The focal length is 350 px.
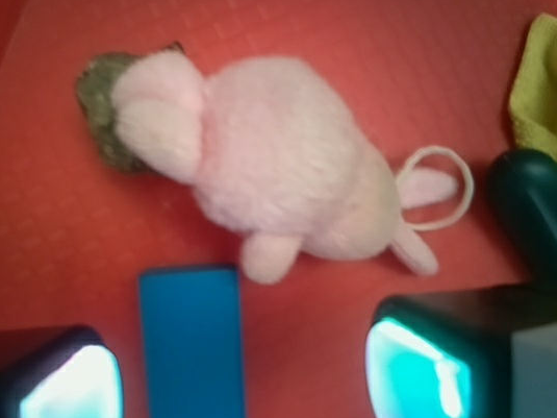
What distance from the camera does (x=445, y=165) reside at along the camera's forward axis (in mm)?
127

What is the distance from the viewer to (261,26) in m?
0.118

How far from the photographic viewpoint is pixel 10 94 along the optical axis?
0.103m

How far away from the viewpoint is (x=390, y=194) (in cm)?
9.3

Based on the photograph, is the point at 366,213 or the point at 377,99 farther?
the point at 377,99

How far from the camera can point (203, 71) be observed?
0.114m

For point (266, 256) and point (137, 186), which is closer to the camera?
point (266, 256)

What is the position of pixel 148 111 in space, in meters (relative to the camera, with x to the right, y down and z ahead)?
(-0.027, -0.020, 0.069)

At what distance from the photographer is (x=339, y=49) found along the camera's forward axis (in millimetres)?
122

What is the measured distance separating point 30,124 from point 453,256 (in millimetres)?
153

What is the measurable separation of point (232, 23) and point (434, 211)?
0.315 feet

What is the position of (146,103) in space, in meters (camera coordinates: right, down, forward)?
(-0.027, -0.022, 0.070)

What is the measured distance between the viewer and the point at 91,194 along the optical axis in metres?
0.107

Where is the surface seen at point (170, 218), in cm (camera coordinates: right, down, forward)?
(-3.5, 0.3, 11.1)

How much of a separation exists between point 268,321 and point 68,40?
116 mm

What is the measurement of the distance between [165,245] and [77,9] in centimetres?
8.5

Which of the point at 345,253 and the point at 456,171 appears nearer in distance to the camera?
the point at 345,253

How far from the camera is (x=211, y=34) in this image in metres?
0.115

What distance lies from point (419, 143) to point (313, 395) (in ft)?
0.317

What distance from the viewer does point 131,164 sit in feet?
0.285

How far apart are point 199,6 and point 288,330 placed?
0.114m
